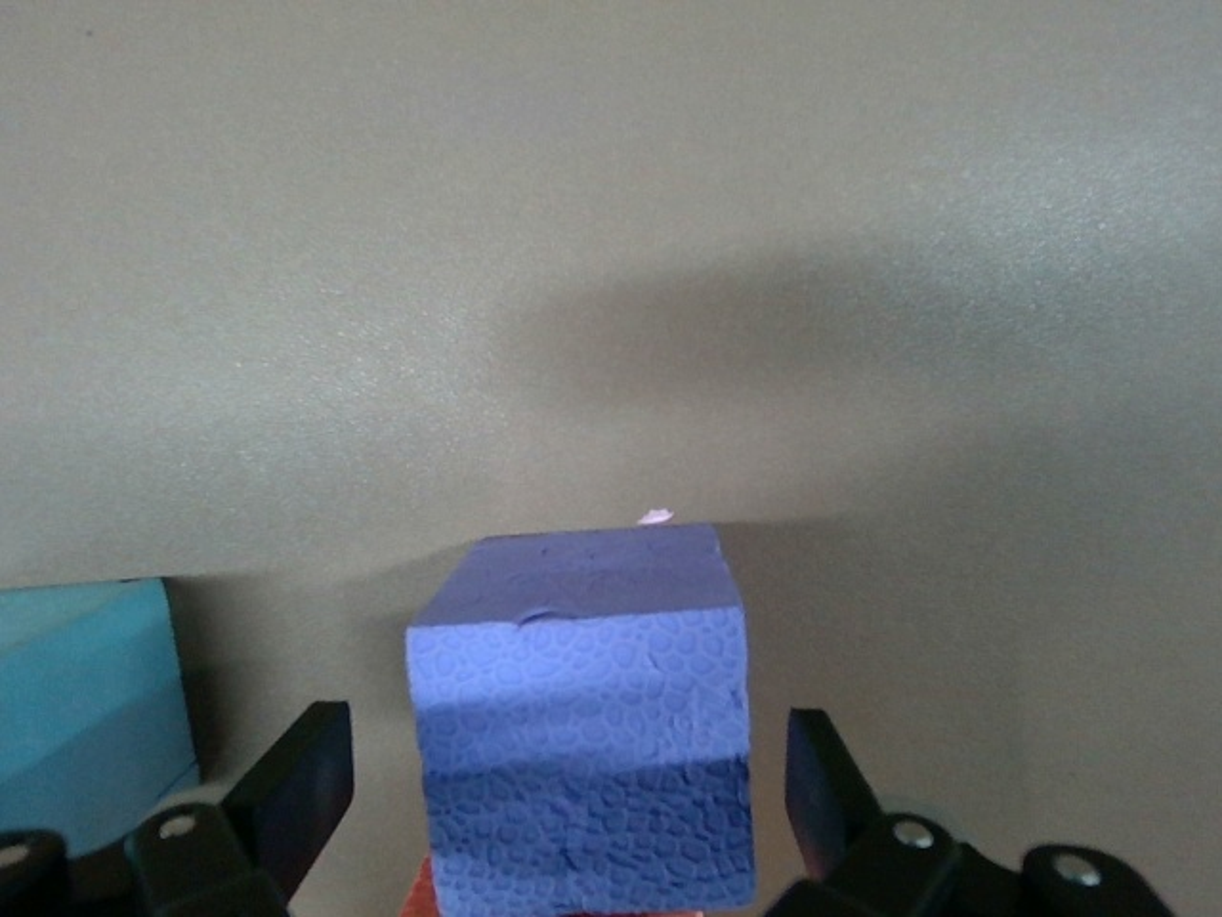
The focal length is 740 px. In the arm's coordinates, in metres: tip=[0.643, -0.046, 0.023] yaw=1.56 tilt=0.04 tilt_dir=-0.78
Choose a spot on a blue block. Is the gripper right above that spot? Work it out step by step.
Blue block: pixel (579, 658)
Where the gripper would land: (570, 746)
Offset right in the image ≈ 0.006 m
Offset up in the image ≈ 0.033 m
Image right, in the arm's axes = (cos(yaw), sin(yaw)) = (cos(1.56), sin(1.56)) = (0.011, 1.000)
Image up, in the arm's axes = (-sin(yaw), cos(yaw)) = (-1.000, 0.011)
Move = offset right × image right + offset up × image up = 0.006 × (0.011, 1.000) + 0.033 × (-1.000, 0.011) = (-0.033, 0.006) m
Target = tip + move = (0.643, -0.046) + (-0.033, 0.006) = (0.610, -0.040) m
Distance to move = √((-0.033)² + 0.006²) = 0.034 m
Lined up (within 0.02 m)? 0.034 ≥ 0.02, so no
